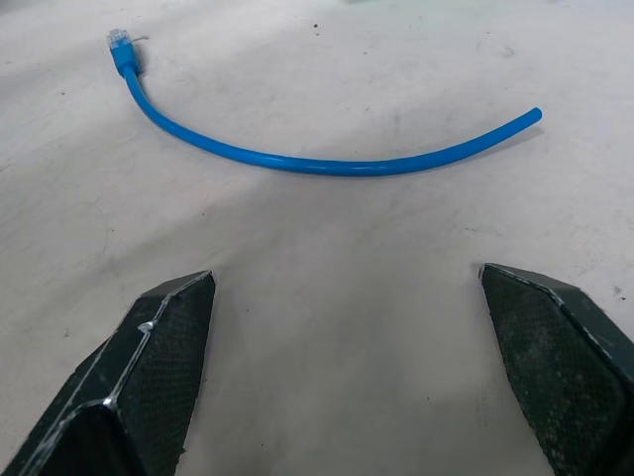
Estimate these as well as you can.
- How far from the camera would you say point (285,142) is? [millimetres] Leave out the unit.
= 142
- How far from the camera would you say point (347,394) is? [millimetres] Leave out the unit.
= 89
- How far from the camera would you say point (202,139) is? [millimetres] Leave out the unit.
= 143
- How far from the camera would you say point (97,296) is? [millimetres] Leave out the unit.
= 108
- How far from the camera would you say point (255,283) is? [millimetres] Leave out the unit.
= 108
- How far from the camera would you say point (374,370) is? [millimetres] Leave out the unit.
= 92
